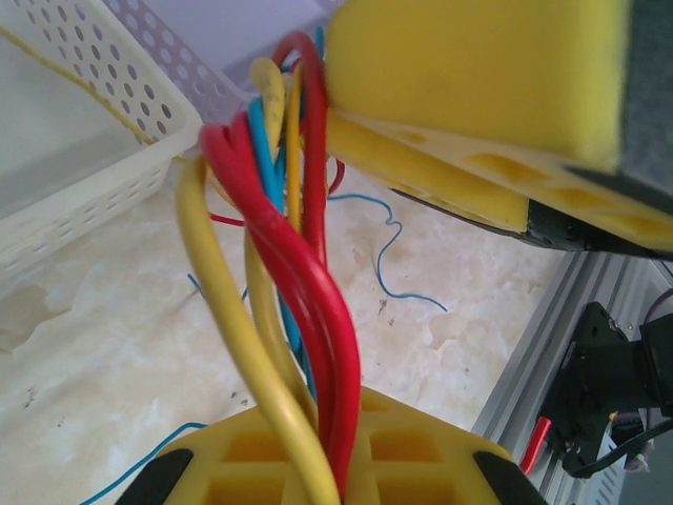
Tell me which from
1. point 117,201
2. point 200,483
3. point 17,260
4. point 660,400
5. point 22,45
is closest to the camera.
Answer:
point 200,483

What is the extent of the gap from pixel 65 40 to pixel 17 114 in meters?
0.056

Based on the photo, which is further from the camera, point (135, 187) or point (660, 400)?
point (660, 400)

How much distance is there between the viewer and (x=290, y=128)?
0.065 m

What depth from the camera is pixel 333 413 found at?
0.058 meters

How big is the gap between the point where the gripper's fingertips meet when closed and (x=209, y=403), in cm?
19.0

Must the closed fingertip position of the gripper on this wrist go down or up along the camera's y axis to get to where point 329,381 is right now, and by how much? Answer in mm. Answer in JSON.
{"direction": "up", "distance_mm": 17}

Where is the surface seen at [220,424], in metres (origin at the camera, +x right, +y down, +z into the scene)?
(-0.019, 0.030, 0.073)

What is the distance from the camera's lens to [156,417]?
0.242m

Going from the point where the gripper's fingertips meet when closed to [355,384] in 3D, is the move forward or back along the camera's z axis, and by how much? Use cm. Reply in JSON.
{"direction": "back", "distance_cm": 3.7}

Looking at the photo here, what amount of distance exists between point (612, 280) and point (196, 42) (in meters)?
0.562

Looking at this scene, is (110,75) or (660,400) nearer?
(110,75)

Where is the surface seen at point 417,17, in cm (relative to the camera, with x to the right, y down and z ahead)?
(1.1, -2.9, 4.9)

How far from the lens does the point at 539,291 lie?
456 mm

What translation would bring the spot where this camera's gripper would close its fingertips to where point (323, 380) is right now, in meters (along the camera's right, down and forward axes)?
(-0.002, -0.017, -0.035)

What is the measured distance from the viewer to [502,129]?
44 mm

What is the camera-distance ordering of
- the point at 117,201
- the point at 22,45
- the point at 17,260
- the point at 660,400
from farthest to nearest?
the point at 660,400
the point at 22,45
the point at 117,201
the point at 17,260

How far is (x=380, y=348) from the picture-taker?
1.087 ft

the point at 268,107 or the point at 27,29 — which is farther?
the point at 27,29

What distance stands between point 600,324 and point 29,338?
1.785 feet

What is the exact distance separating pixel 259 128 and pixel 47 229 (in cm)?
16.4

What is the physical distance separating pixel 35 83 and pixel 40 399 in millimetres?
203

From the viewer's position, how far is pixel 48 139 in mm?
264

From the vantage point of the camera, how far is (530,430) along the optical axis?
1.239ft

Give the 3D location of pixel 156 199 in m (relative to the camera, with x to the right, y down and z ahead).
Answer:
(-0.121, -0.039, 0.287)

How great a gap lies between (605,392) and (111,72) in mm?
488

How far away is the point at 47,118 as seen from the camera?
269 mm
